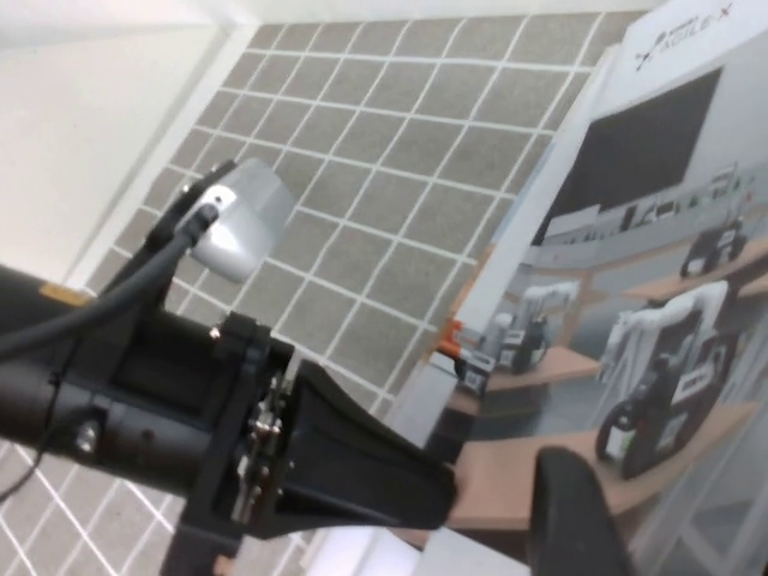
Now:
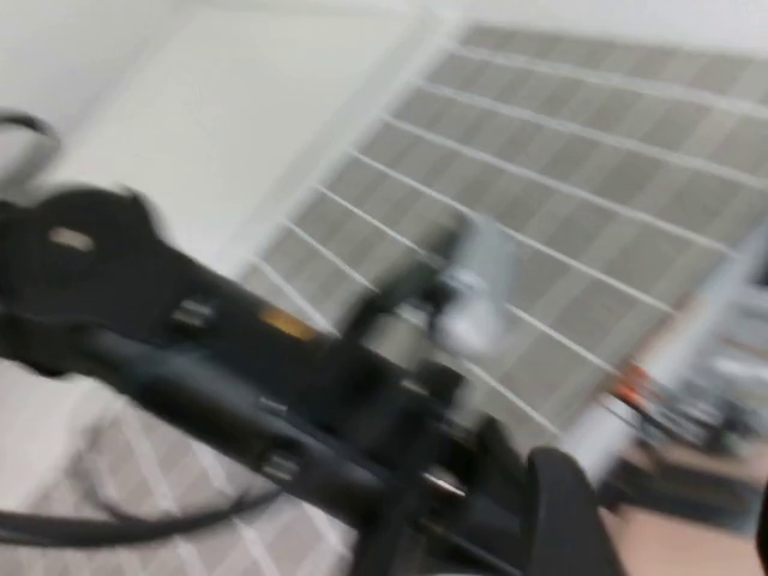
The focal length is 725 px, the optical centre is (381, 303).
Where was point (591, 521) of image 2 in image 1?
on the gripper
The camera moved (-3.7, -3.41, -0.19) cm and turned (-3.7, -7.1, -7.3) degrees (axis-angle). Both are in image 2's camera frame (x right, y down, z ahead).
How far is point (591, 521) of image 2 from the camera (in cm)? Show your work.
Match in image 1: it moves with the camera, so can't triangulate
Depth by eye: about 9.2 cm
